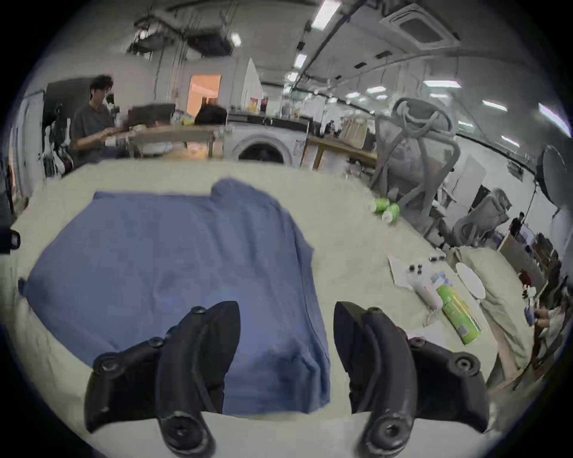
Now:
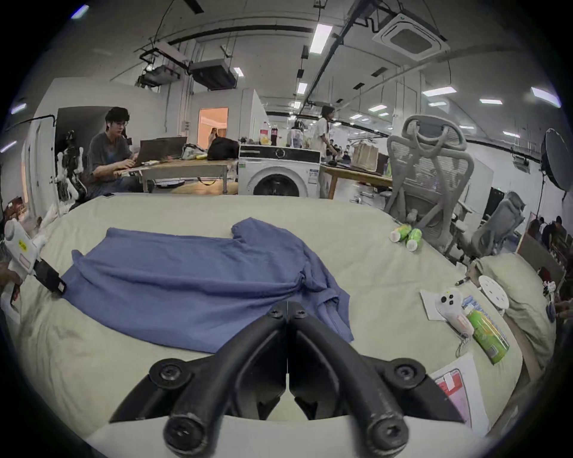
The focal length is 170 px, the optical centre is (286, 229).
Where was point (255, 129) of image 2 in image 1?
[247, 98]
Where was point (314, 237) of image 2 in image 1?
[290, 199]
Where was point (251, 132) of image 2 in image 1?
[243, 101]
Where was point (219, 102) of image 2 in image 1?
[212, 69]
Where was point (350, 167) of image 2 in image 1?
[337, 141]
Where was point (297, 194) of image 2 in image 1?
[281, 164]
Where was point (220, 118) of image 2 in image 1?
[211, 86]
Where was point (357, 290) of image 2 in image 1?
[324, 249]
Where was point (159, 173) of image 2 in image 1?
[145, 138]
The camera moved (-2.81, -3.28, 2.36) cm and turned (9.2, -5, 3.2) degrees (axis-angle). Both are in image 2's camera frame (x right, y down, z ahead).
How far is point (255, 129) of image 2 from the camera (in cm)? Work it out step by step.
Same point in image 1: (247, 98)
Lens distortion: too large to triangulate
Depth by eye ≈ 561.7 cm
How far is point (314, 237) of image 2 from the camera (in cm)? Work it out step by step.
Same point in image 1: (290, 199)
Lens distortion: small
Corrected for the turn = (290, 199) rotated by (-9.2, 5, -3.2) degrees = (304, 226)
Disparity in y = 226 - 237 = -11 px
Pixels from centre = 226 - 229 = -3 px
Depth = (focal length × move down - pixels from centre × move ahead) / disparity = (170 × (-3.28) - (-3) × 2.36) / (-11) = (-557.6 - (-7.08)) / (-11) = -550.52 / (-11) = 50.0 cm
